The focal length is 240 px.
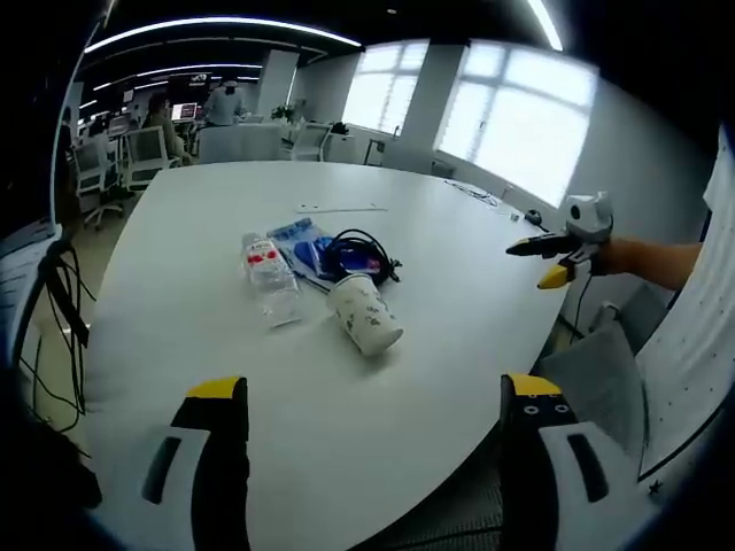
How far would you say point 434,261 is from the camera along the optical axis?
1.764 feet

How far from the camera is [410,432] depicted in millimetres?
213

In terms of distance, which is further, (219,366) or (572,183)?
(572,183)

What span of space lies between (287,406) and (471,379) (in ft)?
0.767

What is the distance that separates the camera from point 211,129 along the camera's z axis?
2.596 ft

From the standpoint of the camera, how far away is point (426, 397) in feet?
0.830

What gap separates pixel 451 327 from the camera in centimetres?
36.7

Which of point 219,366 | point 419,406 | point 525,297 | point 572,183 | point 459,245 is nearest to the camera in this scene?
point 219,366

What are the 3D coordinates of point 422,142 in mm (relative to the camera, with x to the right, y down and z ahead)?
(646, -1770, 2904)

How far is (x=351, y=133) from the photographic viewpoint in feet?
12.603

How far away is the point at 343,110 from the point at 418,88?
194.9 centimetres

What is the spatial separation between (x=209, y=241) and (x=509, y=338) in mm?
582

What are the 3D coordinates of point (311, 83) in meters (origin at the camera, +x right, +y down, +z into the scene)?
(-1.602, -4.871, 4.633)

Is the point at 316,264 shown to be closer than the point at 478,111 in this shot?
Yes

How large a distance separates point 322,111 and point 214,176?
5.151 meters

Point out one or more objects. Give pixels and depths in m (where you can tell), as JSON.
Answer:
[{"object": "blue pouch", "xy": [301, 247], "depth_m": 0.418}, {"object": "paper cup", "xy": [365, 313], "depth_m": 0.266}, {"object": "black cable", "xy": [358, 255]}, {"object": "bottle", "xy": [271, 279], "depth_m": 0.284}, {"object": "white table", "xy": [482, 333], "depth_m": 0.373}]

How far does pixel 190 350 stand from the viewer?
20.9 centimetres

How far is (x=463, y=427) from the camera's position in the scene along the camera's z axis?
22.6cm
